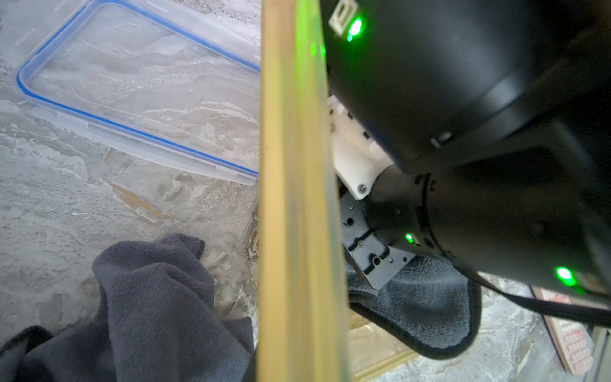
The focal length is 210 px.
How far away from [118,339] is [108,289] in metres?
0.025

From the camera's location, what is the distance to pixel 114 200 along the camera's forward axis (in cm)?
17.7

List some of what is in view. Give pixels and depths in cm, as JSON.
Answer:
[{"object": "blue-rimmed lid", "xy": [132, 83], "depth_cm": 21.7}]

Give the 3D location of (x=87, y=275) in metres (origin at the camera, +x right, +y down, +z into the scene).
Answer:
(-0.155, 0.054, 0.155)

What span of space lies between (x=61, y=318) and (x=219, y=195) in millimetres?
131

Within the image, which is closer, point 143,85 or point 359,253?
point 359,253

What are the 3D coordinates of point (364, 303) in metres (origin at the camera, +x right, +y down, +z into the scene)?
(0.043, 0.067, 0.142)

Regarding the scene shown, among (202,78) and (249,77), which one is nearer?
(202,78)

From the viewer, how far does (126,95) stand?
8.26 inches

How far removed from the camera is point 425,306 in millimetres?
141

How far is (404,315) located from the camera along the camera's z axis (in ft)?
0.466

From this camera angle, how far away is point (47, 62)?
193 mm

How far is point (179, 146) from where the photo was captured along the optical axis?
21.2cm

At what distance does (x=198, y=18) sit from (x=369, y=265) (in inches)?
13.59

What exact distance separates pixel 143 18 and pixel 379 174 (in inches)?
12.35

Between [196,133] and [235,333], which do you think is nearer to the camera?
[235,333]

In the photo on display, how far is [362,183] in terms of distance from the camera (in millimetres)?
133

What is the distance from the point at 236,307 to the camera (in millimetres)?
184
